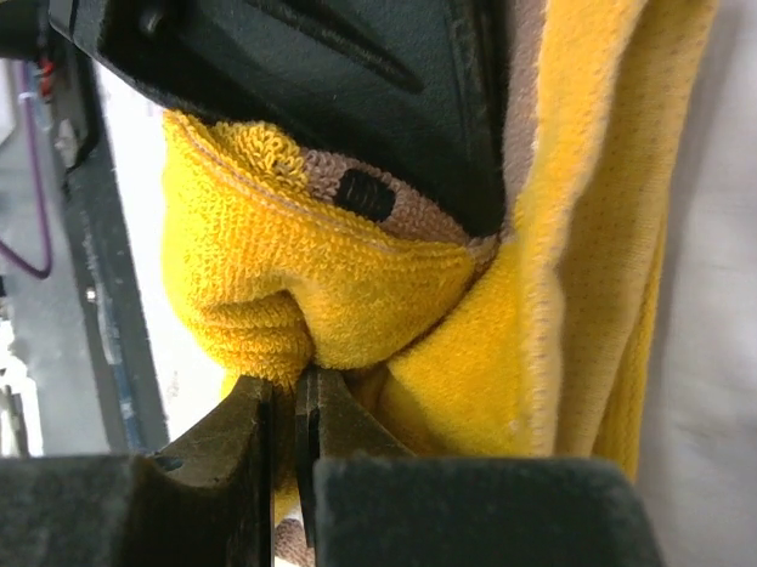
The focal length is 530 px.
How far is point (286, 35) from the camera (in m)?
0.09
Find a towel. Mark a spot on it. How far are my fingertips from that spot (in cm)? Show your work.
Where the fingertips would meet: at (298, 360), depth ≈ 14.9 cm
Towel: at (484, 333), depth ≈ 9.9 cm
Ahead = object depth - fingertip depth = 9.9 - 14.9 = -5.0 cm
Right of the fingertips ≈ 3.7 cm
Down from the fingertips ≈ -1.1 cm
Distance = sqrt(ahead^2 + right^2 + down^2) = sqrt((-5.0)^2 + 3.7^2 + (-1.1)^2) = 6.3 cm
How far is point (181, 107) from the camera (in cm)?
9.0
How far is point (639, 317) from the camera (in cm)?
9.0
